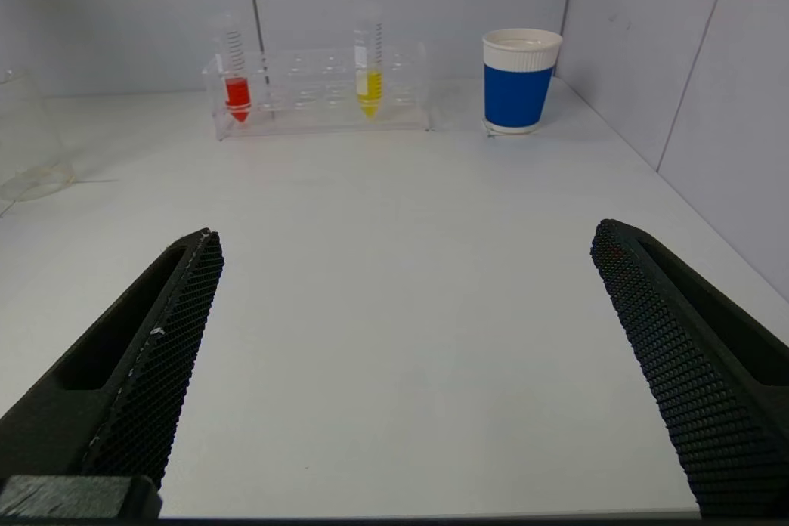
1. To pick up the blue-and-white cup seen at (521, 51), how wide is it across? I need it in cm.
6.3 centimetres
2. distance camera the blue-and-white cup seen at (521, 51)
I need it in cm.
46.3 centimetres
